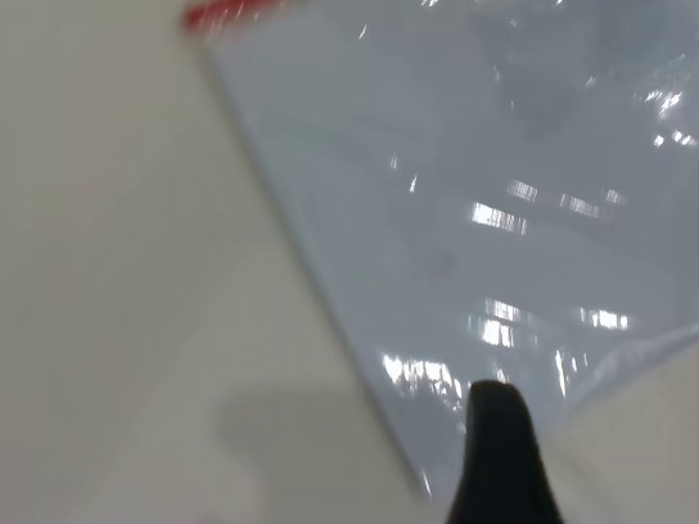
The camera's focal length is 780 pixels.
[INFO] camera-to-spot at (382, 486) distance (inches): 13.4
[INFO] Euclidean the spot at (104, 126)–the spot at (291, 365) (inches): 5.6
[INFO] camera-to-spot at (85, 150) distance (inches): 14.7
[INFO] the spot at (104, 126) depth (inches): 14.8
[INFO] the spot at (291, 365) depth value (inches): 13.8
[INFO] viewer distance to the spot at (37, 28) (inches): 15.2
